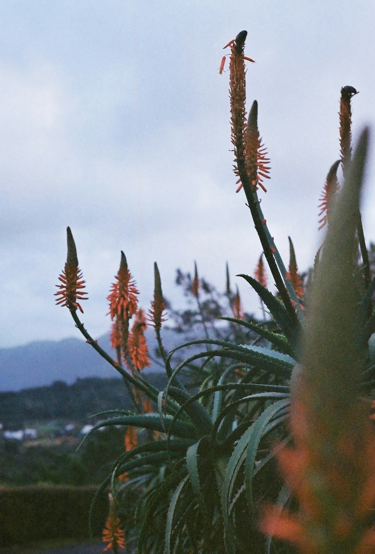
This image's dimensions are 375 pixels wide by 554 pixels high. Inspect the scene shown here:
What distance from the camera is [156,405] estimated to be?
2.90m

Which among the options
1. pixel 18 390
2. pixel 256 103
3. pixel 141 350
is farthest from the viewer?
pixel 18 390

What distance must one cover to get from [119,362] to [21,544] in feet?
22.5

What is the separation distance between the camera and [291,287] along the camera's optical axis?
74.2 inches

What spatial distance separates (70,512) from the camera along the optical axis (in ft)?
28.8

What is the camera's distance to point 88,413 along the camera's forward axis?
1262 centimetres

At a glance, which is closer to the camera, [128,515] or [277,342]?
[277,342]

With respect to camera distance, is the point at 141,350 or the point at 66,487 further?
the point at 66,487

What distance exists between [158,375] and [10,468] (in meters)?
5.14

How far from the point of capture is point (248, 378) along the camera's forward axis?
2016mm

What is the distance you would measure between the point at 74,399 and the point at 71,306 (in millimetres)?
12304

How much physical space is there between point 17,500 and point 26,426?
17.1 feet

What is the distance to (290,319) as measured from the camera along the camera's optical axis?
1.49 meters

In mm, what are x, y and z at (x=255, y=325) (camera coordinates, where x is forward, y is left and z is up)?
(1631, -200, -143)

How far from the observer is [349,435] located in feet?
0.71

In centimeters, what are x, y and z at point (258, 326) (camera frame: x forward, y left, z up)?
(162, -21, -14)

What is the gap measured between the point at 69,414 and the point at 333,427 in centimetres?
1383

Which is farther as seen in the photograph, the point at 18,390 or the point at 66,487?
the point at 18,390

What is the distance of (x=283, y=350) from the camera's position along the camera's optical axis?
1.74m

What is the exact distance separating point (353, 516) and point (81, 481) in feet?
34.2

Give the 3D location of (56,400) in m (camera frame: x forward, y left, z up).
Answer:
(14.00, 3.30, -3.10)

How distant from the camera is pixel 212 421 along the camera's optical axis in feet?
7.49

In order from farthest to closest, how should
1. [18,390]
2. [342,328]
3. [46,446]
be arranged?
[18,390], [46,446], [342,328]
